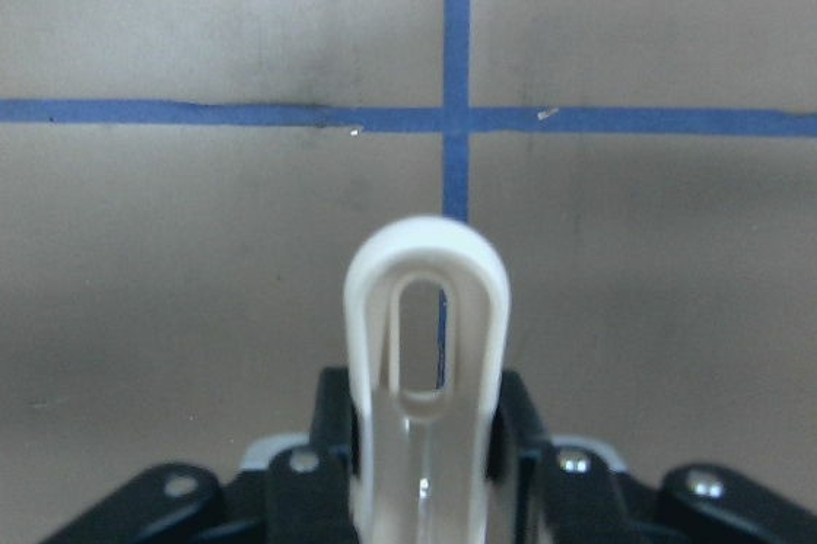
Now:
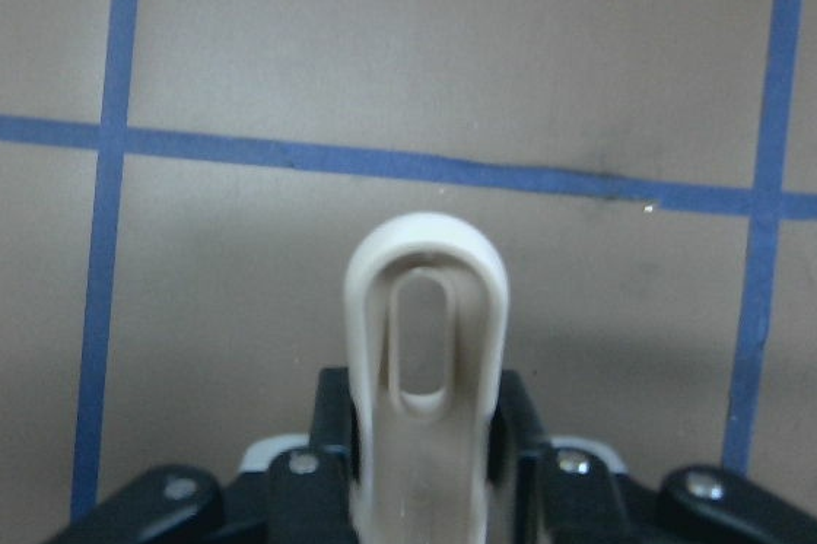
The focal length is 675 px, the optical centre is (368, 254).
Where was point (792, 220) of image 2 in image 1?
[479, 133]
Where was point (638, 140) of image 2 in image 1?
[339, 71]
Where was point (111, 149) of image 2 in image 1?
out of view
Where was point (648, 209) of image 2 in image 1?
[354, 133]
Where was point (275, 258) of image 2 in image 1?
[54, 202]
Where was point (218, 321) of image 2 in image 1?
[20, 258]
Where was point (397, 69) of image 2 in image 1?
[124, 22]
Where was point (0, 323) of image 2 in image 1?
out of view
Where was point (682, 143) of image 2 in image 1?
[377, 70]
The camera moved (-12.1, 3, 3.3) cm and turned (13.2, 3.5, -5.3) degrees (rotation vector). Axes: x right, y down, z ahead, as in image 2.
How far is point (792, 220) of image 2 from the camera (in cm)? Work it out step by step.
In image 1: (479, 133)
Lens distortion: small
Without the rotation = (479, 133) rotated by (-13.2, -3.5, 5.3) degrees = (439, 299)
Parallax in x = 439 − 792 = -353 px
Pixels from centre = 439 − 368 = 71 px
Depth = (focal length × move right − pixels from centre × move ahead) ÷ parallax = (675 × (-12.1) − 71 × 3.3) ÷ (-353) = (-8167.5 − 234.3) ÷ (-353) = -8401.8 ÷ (-353) = 23.8 cm
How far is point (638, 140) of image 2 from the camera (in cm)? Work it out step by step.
In image 1: (339, 71)
Lens distortion: small
Without the rotation = (339, 71) rotated by (-13.2, -3.5, 5.3) degrees = (309, 227)
Parallax in x = 309 − 638 = -329 px
Pixels from centre = 309 − 368 = -59 px
Depth = (focal length × move right − pixels from centre × move ahead) ÷ parallax = (675 × (-12.1) − (-59) × 3.3) ÷ (-329) = (-8167.5 − (-194.7)) ÷ (-329) = -7972.8 ÷ (-329) = 24.2 cm
